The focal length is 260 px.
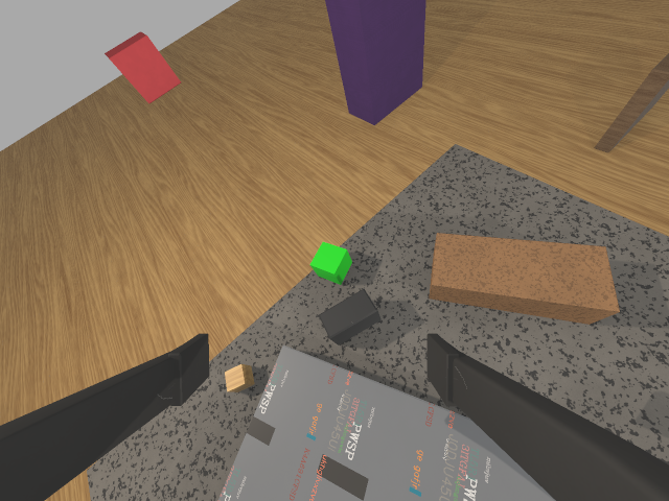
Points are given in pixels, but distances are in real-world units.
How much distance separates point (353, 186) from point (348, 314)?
1.219 metres

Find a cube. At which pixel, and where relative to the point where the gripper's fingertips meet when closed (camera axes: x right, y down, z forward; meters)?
[331, 262], offset (0.006, -0.040, 0.125)

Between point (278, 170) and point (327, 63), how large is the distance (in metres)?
1.146

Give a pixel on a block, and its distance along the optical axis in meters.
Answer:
(349,317), 0.218 meters

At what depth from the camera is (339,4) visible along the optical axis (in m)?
1.154

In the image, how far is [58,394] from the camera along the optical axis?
120.0 centimetres

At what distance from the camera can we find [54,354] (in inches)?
51.84

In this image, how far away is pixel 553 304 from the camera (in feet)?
0.615

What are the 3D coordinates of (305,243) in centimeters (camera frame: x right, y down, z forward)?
(-14.0, -3.3, 126.7)

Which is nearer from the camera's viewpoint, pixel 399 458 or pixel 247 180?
pixel 399 458

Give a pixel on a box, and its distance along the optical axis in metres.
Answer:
(525, 277), 0.197 metres

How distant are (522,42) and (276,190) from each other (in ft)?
5.777

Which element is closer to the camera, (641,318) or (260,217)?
(641,318)

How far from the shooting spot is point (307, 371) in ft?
0.698

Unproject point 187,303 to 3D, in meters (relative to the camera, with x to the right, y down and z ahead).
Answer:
(-0.716, 0.257, 1.268)

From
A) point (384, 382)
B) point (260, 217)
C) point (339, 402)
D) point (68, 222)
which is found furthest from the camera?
point (68, 222)

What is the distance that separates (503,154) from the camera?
1234mm

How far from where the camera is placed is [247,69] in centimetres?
236.2

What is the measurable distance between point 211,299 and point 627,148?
76.60 inches

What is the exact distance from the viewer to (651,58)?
1293mm
